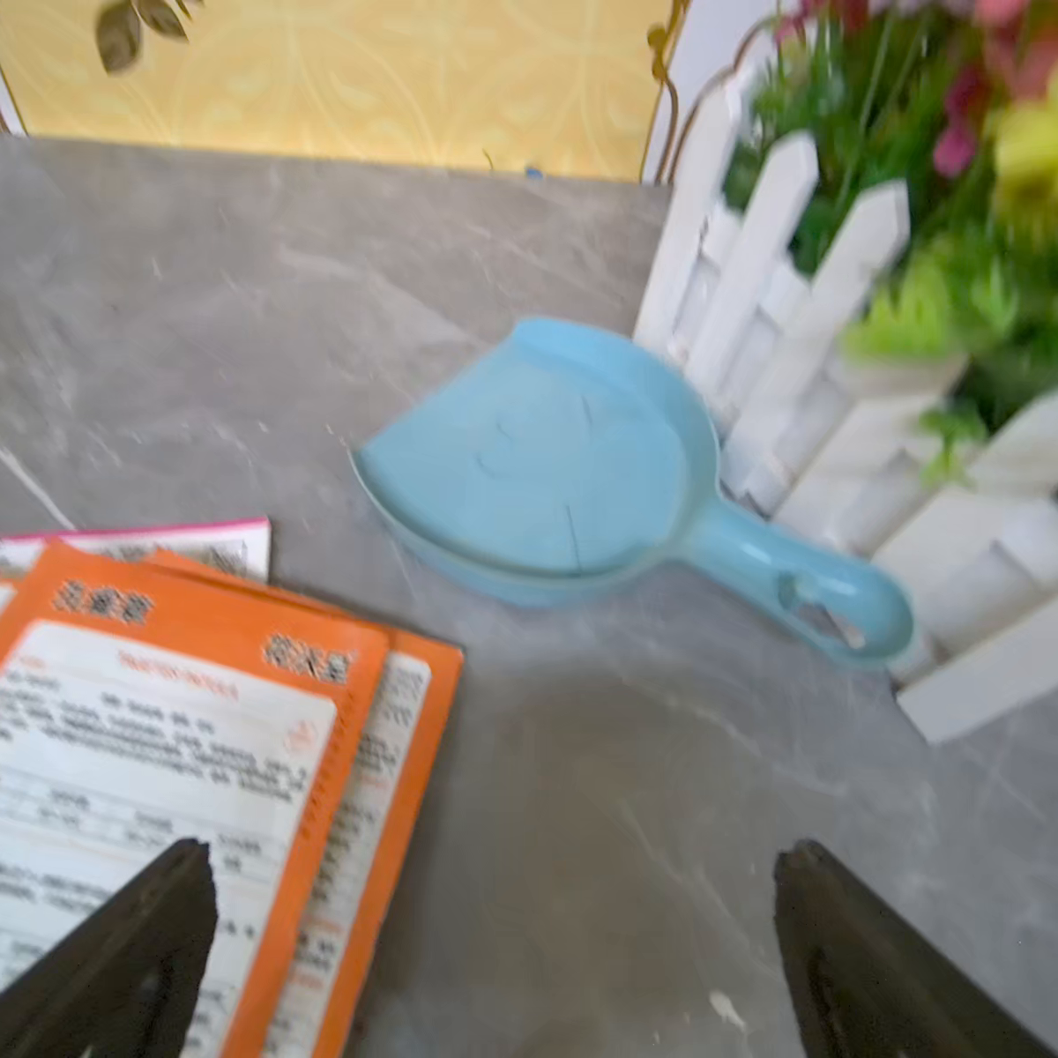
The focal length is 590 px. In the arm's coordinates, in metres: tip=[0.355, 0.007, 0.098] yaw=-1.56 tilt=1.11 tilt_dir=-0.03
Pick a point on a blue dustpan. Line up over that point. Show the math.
Blue dustpan: at (547, 479)
Going straight down, the gripper lands at: (456, 931)
Offset right in the picture: about 0.035 m
Offset up in the picture: about 0.157 m
Picture right, in the arm's axes = (cos(yaw), sin(yaw)) = (cos(-1.56), sin(-1.56)) = (0.011, -1.000)
Picture up, in the arm's axes = (-sin(yaw), cos(yaw)) = (1.000, 0.011)
Move = offset right * picture right + offset up * picture up = 0.035 * (0.011, -1.000) + 0.157 * (1.000, 0.011) = (0.157, -0.033) m
Target = tip + move = (0.355, 0.007) + (0.157, -0.033) = (0.512, -0.026) m
Distance to move = sqrt(0.157^2 + (-0.033)^2) = 0.160 m
Lined up to begin with (within 0.02 m)? 0.160 >= 0.02, so no
